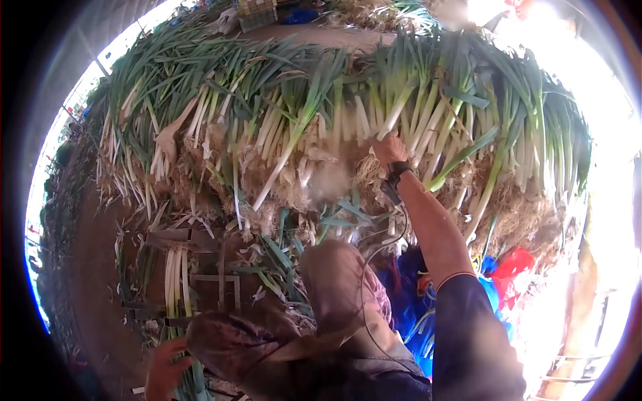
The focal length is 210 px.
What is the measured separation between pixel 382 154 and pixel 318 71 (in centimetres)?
49.2

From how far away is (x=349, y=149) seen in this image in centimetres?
62.8

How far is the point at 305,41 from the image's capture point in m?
1.559

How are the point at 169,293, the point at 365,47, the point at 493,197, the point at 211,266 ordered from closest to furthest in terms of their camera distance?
the point at 493,197 < the point at 169,293 < the point at 211,266 < the point at 365,47

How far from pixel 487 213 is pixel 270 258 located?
0.828 m

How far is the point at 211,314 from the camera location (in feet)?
1.301

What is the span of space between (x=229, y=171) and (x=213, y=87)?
45.1 cm

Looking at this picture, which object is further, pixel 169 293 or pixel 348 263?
pixel 169 293

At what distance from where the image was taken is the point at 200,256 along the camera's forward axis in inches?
32.20

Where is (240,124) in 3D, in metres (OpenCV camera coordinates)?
(-0.381, -0.319, 0.720)

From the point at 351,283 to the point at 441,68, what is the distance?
2.459 feet

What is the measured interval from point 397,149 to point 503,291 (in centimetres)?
81.4

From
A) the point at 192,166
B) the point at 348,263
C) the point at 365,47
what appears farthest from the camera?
the point at 365,47

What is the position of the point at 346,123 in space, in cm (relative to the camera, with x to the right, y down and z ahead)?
(3.9, -27.6, 66.5)

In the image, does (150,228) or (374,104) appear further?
(150,228)

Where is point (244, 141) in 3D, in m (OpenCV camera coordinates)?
(-0.328, -0.225, 0.671)

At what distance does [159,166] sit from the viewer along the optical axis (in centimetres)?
74.3

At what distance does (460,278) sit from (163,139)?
3.440 feet

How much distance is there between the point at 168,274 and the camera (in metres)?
0.582

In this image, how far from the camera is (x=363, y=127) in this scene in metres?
0.608

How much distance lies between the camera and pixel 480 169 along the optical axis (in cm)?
50.1

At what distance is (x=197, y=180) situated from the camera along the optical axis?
0.776 metres
